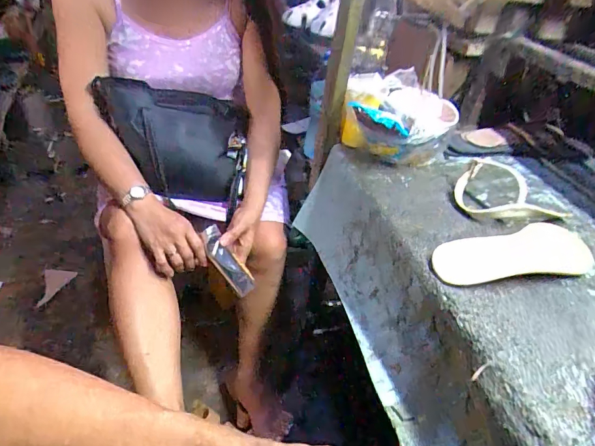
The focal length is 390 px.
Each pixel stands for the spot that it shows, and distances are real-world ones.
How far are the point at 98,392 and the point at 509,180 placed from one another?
2.061 ft

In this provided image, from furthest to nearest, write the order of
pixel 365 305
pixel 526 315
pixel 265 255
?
pixel 265 255
pixel 365 305
pixel 526 315

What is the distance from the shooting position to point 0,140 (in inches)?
45.04

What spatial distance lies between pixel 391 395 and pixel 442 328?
0.11m

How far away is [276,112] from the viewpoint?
868 millimetres

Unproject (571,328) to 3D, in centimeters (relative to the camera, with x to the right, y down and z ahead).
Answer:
(28.2, 10.8, 39.8)

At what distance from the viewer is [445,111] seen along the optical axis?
0.59m

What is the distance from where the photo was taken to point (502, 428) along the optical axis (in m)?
0.34

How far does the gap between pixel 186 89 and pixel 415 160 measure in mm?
472

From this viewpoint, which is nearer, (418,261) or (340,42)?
(418,261)

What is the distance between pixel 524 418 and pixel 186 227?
1.703 feet

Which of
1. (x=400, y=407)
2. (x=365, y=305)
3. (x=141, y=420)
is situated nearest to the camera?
(x=141, y=420)

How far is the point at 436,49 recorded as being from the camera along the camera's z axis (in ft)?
2.33

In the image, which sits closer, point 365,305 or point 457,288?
point 457,288

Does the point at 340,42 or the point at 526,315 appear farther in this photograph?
the point at 340,42

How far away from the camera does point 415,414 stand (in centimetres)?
43.1

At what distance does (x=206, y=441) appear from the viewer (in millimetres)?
322

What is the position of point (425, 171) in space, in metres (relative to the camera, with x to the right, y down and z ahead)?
(0.205, -0.083, 0.619)

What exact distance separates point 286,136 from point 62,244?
51.5 centimetres

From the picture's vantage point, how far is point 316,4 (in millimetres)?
1192

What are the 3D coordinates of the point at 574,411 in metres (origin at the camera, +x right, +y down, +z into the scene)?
(0.235, 0.160, 0.329)

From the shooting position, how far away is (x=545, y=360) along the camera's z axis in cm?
36.6

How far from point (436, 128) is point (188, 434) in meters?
0.50
